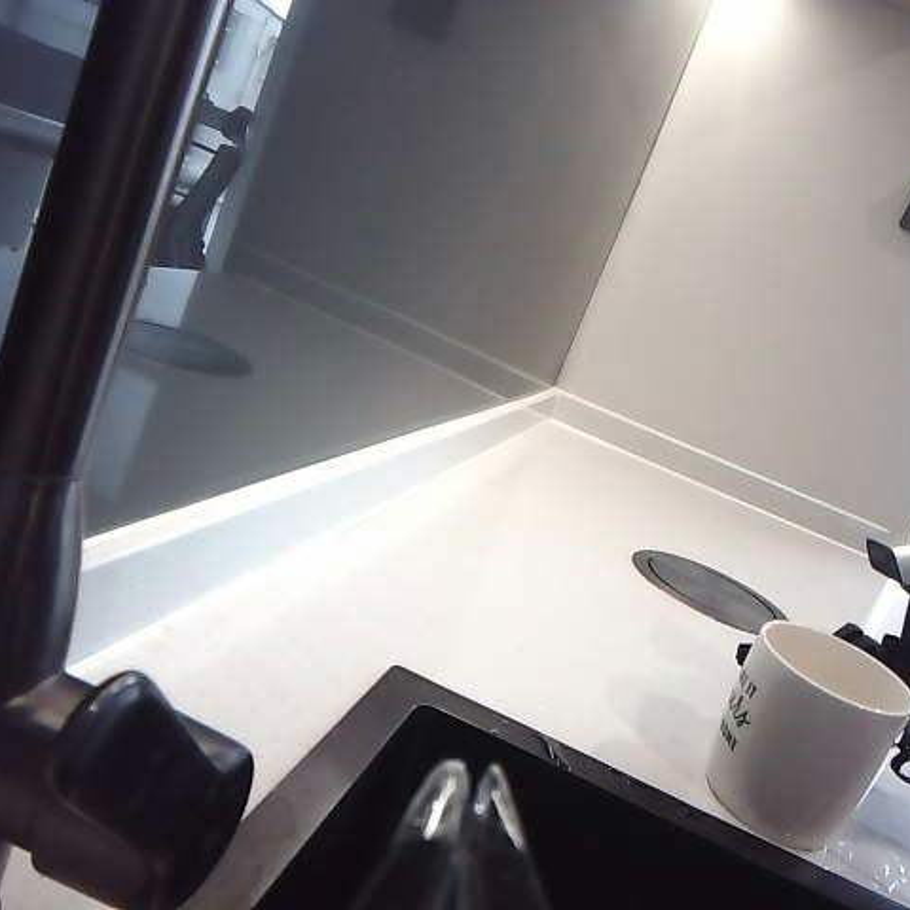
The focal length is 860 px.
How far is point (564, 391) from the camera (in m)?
1.363
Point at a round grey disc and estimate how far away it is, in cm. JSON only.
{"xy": [717, 596], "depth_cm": 82.8}
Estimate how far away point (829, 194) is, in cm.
124.5
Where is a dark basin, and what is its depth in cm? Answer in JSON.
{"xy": [617, 842], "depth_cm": 43.6}
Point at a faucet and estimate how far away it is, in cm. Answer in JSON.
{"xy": [124, 795], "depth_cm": 15.9}
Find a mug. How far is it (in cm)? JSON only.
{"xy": [818, 711], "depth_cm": 43.9}
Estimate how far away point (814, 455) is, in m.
1.302
